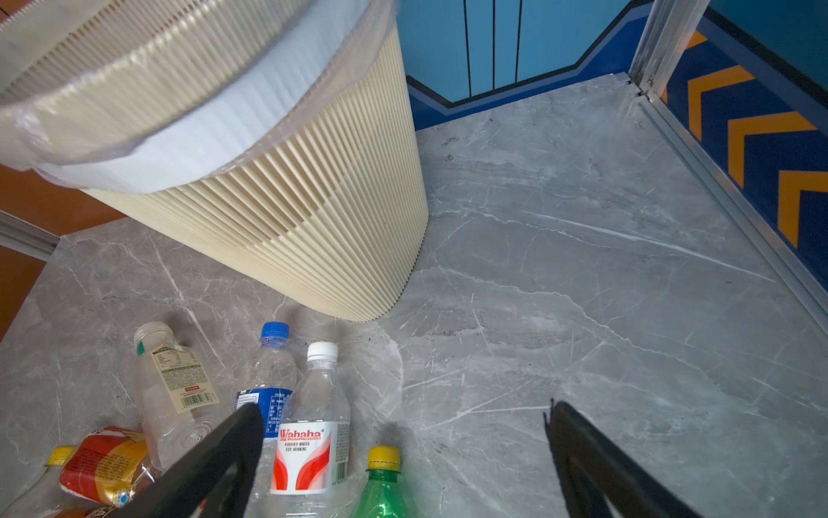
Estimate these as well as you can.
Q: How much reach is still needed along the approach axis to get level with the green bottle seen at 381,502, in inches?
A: approximately 2.6 inches
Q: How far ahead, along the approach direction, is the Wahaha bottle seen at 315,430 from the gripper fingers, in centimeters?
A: approximately 10.4 centimeters
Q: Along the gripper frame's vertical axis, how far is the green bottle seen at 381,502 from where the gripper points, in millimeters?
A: 197 millimeters down
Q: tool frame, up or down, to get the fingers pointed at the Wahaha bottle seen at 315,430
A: down
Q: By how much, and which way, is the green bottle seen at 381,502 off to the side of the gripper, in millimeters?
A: 18 millimeters left
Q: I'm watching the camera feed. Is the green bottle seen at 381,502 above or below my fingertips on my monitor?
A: below
